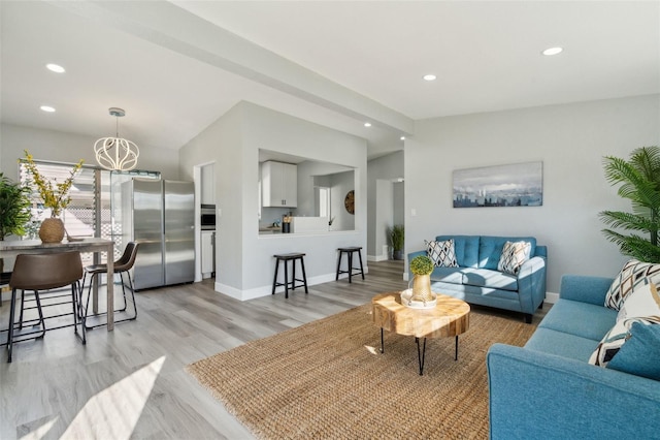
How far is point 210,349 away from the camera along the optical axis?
2.72 meters

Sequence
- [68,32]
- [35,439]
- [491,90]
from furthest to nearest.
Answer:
[491,90] > [68,32] > [35,439]

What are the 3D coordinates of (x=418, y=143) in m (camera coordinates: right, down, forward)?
(1.50, -1.31, 5.24)

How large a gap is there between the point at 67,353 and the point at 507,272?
4571 mm

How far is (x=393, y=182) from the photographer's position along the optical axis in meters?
8.74

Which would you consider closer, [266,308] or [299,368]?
[299,368]

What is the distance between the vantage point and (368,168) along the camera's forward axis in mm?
8469

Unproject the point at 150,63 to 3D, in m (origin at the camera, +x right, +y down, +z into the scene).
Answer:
(-1.92, -1.67, 3.29)

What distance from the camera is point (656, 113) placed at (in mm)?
3531

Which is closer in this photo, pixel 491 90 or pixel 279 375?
pixel 279 375

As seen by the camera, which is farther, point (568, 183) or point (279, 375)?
point (568, 183)

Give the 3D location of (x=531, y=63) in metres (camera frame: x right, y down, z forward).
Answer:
(2.00, -1.55, 3.05)

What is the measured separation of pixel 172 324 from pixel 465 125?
482 centimetres

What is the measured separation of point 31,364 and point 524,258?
4911 millimetres

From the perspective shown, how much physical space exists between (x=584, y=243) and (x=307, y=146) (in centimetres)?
410

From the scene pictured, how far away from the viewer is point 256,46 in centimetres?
285

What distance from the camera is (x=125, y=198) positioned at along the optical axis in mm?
5199

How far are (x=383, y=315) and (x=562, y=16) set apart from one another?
2.63 m

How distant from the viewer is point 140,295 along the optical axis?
15.1 ft

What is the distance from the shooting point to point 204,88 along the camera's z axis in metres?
3.93

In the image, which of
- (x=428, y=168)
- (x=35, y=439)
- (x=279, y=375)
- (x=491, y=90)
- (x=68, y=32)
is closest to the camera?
(x=35, y=439)

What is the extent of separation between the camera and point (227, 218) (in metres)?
4.64

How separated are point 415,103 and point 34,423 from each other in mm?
4769
